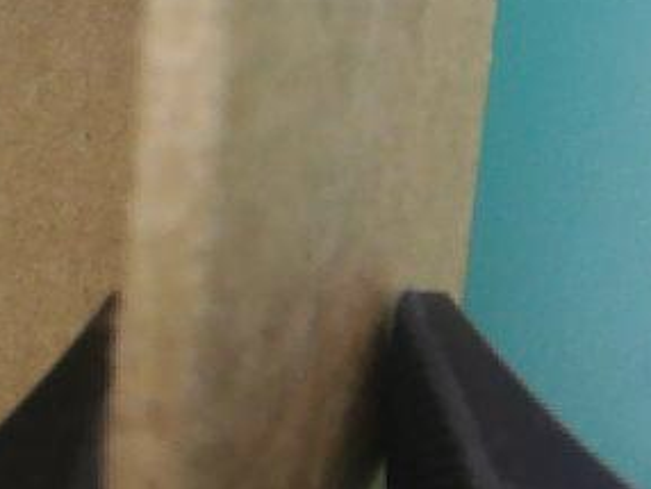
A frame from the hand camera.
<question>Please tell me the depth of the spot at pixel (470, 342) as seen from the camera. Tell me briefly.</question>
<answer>I'd estimate 4.3 in.</answer>
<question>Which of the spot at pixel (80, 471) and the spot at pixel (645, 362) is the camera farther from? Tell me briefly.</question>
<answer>The spot at pixel (645, 362) is more distant.</answer>
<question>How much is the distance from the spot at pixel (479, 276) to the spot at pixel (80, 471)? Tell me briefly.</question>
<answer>I'd say 13.6 in.</answer>
